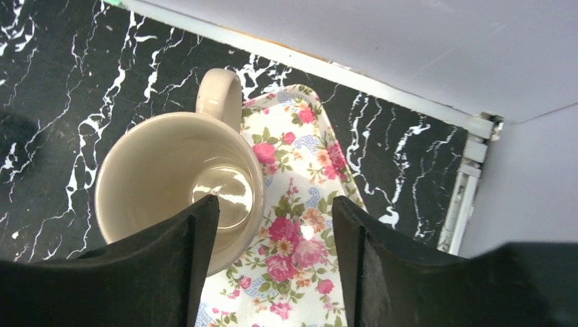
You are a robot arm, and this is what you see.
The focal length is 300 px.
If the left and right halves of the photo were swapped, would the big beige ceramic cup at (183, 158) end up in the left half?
no

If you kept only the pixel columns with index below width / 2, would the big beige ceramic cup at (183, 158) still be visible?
yes

